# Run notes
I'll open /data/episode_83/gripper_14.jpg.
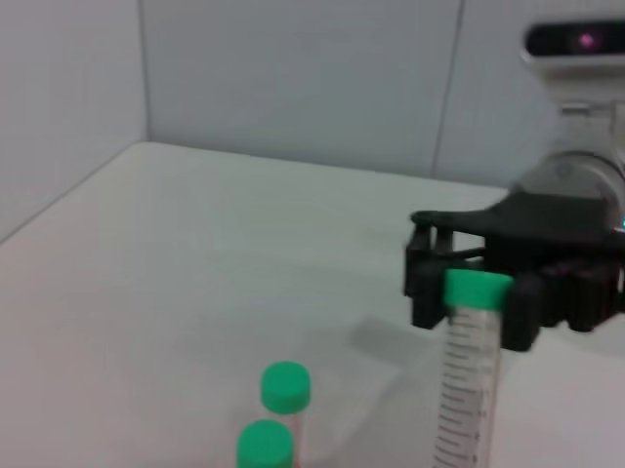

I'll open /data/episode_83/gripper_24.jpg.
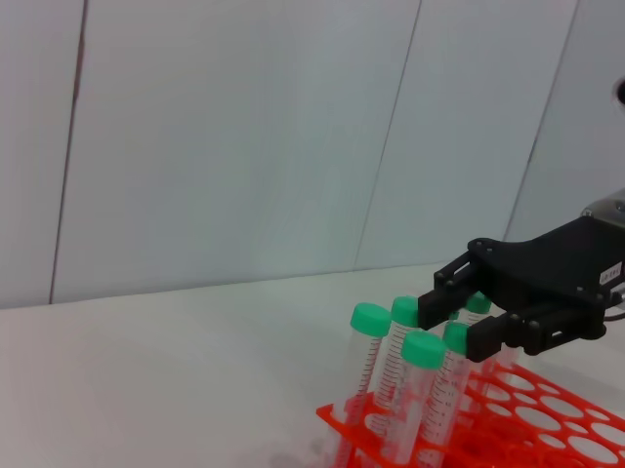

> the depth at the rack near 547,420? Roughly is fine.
I'd say 40 cm.
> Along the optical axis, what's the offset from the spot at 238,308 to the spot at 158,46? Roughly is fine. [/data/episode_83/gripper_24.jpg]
Close to -9 cm.
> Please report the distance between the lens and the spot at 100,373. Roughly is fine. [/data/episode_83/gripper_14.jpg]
About 40 cm from the camera.
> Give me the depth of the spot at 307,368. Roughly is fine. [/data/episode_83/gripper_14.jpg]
The spot at 307,368 sits about 42 cm away.
